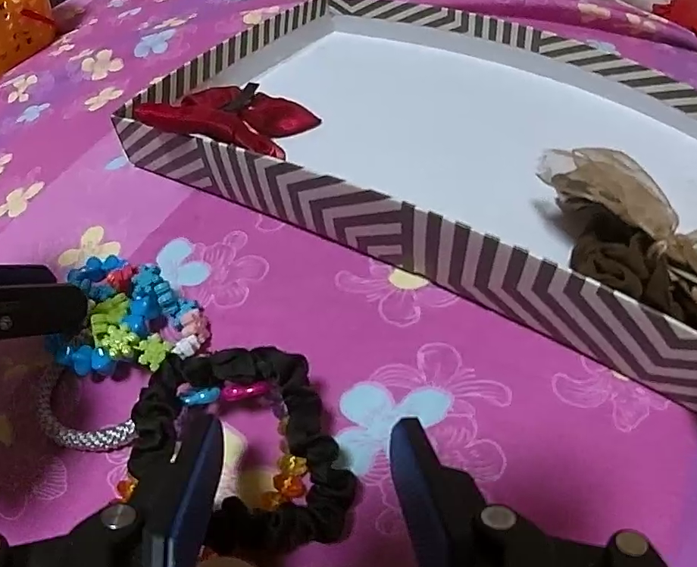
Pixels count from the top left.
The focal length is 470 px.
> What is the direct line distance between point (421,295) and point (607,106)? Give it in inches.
8.6 in
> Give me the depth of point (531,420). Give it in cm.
14.1 cm
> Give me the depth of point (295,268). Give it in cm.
19.0 cm
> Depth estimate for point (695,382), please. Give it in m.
0.124 m
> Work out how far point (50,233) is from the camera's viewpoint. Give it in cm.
21.9 cm
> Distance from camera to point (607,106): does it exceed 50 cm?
nope
